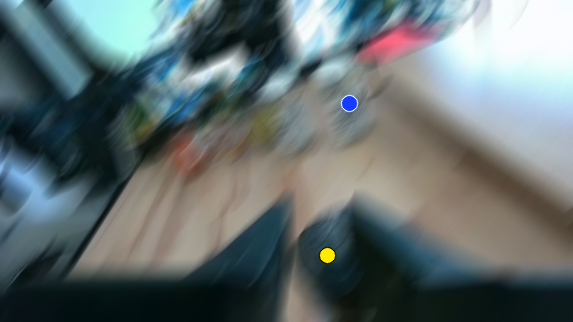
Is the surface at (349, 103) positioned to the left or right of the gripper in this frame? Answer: Confirmed: right.
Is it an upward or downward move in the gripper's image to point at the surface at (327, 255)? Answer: Shift down, then it points at the surface at (327, 255).
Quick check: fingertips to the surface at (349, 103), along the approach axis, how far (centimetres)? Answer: Something like 28.0 cm.
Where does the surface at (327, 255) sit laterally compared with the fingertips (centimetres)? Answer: Maybe 0.4 cm to the right.
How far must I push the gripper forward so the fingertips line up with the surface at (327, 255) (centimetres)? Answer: Looks like 0.5 cm.
